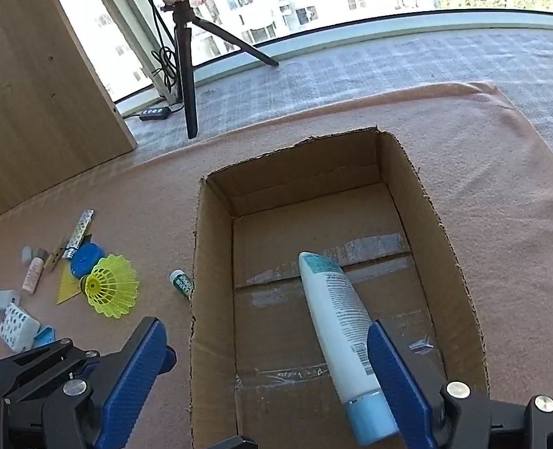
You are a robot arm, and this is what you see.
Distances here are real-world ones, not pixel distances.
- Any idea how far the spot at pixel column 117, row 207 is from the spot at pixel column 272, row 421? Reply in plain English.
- The spot at pixel column 272, row 421 lies at a distance from the spot at pixel column 117, row 207 of about 0.338 m.
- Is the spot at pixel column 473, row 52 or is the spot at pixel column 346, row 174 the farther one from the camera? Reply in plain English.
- Measured from the camera, the farther of the spot at pixel column 473, row 52 and the spot at pixel column 346, row 174 is the spot at pixel column 473, row 52.
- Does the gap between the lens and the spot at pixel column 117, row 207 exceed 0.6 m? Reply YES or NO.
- NO
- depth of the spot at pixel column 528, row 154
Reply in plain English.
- The spot at pixel column 528, row 154 has a depth from the camera of 0.267 m.
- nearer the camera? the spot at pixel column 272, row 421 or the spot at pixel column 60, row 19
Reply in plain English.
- When the spot at pixel column 272, row 421 and the spot at pixel column 60, row 19 are compared by distance to the camera, the closer is the spot at pixel column 272, row 421.
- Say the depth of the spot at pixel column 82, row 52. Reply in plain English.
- Looking through the camera, the spot at pixel column 82, row 52 is about 0.368 m away.
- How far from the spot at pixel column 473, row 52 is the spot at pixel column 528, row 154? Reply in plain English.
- The estimated distance from the spot at pixel column 473, row 52 to the spot at pixel column 528, row 154 is 0.243 m.
